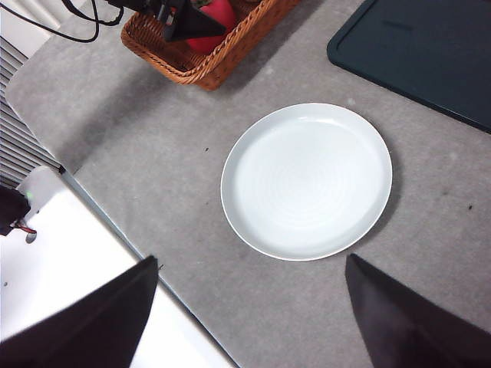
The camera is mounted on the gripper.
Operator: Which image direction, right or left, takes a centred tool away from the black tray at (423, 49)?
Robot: Left.
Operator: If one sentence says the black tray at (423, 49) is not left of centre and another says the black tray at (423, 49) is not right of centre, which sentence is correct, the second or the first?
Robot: The first.
